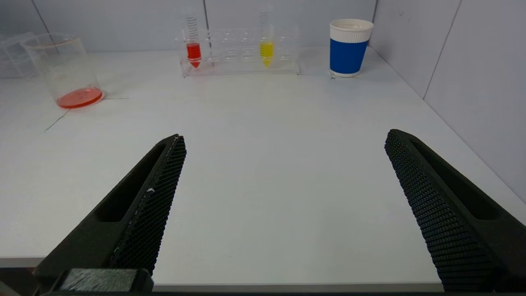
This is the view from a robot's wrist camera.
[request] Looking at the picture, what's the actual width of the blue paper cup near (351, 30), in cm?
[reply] About 6.3 cm.
